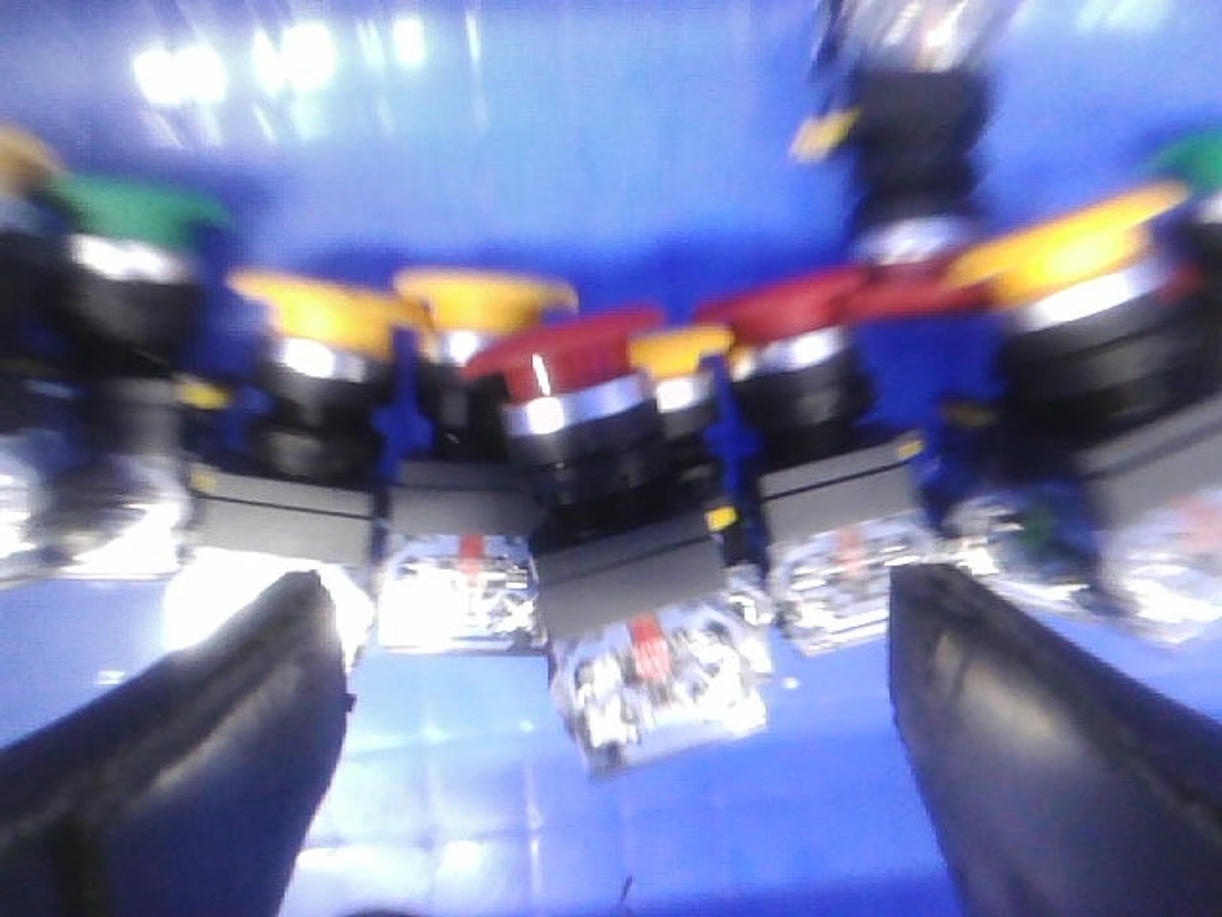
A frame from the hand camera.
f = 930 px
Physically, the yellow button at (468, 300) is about 1.4 in in length.
